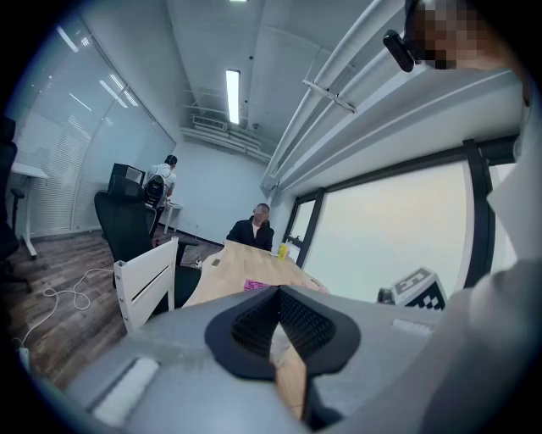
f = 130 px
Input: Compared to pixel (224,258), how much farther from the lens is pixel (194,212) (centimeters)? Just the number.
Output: 235
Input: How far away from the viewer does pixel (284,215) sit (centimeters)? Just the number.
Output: 259
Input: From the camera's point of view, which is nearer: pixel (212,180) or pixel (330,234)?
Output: pixel (330,234)
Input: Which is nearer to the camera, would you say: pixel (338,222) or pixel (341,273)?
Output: pixel (341,273)
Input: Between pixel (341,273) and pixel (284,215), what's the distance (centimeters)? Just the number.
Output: 166
